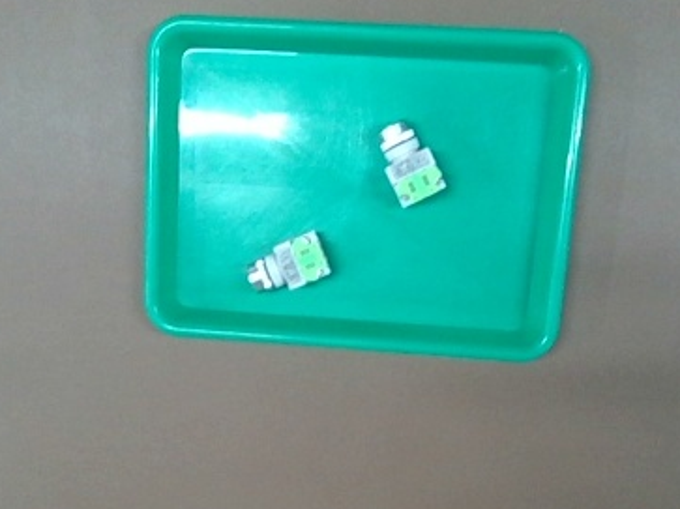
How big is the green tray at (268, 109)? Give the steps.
Real size ~ 33.7 cm
Edge pixels: (149, 180), (574, 197)
Size in the image = sqrt((574 - 149)**2 + (197 - 180)**2) = 425 px
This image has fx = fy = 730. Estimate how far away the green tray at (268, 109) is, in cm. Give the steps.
Depth = focal length * real size / size in the image = 730 * 33.7 / 425 = 57.9 cm
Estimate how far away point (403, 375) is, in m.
0.622
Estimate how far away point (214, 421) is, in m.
0.644
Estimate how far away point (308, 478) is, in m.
0.648
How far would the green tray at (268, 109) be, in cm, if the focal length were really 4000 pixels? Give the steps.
Depth = focal length * real size / size in the image = 4000 * 33.7 / 425 = 317.2 cm
